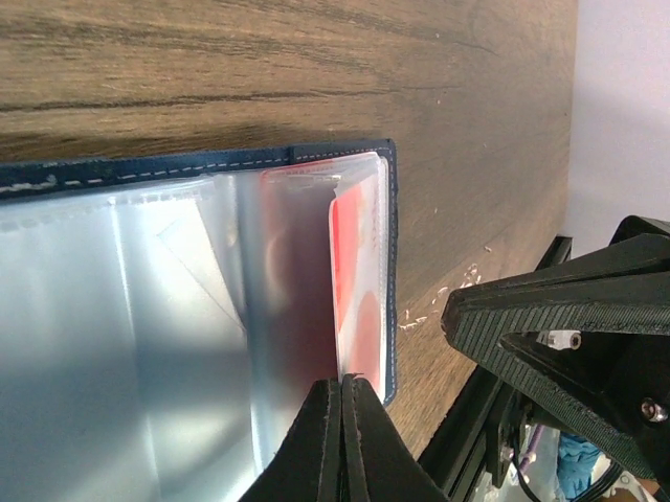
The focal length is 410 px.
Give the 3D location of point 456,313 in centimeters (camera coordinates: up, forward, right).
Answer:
(-1.8, 12.3, 3.5)

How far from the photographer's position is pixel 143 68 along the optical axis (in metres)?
0.077

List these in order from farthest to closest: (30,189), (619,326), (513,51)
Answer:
1. (513,51)
2. (619,326)
3. (30,189)

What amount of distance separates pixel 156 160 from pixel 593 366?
150 mm

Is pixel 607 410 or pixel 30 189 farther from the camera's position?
pixel 607 410

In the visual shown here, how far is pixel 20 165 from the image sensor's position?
62 millimetres

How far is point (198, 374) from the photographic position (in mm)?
92

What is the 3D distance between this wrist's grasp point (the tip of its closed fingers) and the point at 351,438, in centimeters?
3.0

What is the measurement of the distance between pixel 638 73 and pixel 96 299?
2.066ft

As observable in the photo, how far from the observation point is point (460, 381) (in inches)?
9.88

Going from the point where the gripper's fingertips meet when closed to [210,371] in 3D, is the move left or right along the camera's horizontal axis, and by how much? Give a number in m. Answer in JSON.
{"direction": "left", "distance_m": 0.030}

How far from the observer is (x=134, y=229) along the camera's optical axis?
7.6cm

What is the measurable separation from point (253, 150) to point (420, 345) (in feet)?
0.440

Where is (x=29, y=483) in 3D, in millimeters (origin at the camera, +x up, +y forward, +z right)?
(-38, 67, -51)

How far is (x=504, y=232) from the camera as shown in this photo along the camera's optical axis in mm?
299

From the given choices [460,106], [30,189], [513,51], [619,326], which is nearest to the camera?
[30,189]

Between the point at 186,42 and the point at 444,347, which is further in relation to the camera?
the point at 444,347

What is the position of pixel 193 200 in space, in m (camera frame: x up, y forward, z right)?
(0.011, 0.085, -0.031)

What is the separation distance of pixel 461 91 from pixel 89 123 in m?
0.183

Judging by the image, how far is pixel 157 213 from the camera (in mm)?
79

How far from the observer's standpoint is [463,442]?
0.868 feet

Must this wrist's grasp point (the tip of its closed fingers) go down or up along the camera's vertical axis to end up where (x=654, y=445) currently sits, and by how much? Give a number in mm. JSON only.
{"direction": "down", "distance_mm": 22}

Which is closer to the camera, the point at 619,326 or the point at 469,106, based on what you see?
the point at 619,326

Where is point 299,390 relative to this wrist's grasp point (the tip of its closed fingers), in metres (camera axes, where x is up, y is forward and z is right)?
(-0.002, 0.016, -0.011)

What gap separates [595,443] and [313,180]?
11.8 centimetres

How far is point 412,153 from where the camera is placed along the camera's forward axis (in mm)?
171

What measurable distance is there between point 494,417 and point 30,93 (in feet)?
1.062
